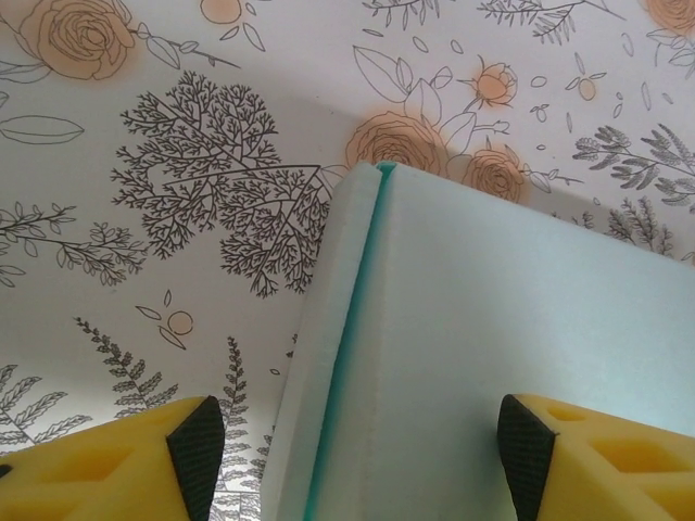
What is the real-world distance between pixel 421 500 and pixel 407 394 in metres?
0.022

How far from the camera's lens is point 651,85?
0.194 m

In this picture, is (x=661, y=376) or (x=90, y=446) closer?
(x=90, y=446)

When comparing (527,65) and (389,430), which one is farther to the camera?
(527,65)

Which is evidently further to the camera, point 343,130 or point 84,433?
point 343,130

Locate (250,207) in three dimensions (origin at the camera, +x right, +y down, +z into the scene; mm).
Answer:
(-33, -17, 138)

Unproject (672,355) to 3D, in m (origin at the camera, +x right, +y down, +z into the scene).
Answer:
(0.097, 0.028, 0.126)

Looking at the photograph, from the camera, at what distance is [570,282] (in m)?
0.118

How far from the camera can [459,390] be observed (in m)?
0.099

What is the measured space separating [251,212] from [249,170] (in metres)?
0.014

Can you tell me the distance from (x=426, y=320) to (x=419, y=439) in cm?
2.6

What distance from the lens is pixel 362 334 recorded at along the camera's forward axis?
0.099m

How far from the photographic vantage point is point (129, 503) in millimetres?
59

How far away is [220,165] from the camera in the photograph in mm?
135

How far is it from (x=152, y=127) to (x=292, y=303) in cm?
7.0

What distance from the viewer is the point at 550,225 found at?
4.73 inches

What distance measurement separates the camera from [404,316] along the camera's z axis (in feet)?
0.321

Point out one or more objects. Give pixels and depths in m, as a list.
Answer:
- box (500, 337): 0.106 m
